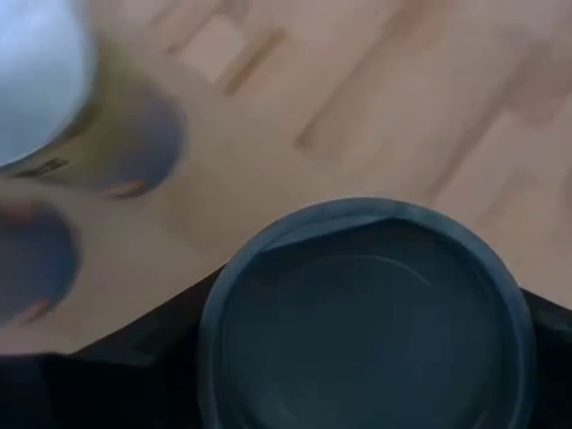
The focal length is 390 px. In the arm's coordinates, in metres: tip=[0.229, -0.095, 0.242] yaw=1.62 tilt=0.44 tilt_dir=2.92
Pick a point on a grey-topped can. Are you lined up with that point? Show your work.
Grey-topped can: at (366, 316)
Spot straight below the gripper: (355, 284)
Error right in the image ≈ 0.000 m
Error up in the image ≈ -0.006 m
Image right, in the arm's axes = (cos(yaw), sin(yaw)) = (cos(1.62), sin(1.62)) = (-0.049, 0.999)
Image up, in the arm's axes = (-sin(yaw), cos(yaw)) = (-0.999, -0.049)
Move = error right × image right + error up × image up = 0.000 × (-0.049, 0.999) + (-0.006) × (-0.999, -0.049) = (0.006, 0.000) m
Target = tip + move = (0.229, -0.095) + (0.006, 0.000) = (0.235, -0.095) m
Distance to move = √(0.006² + 0.000²) = 0.006 m
Lined up (within 0.02 m)? 0.006 < 0.02, so yes
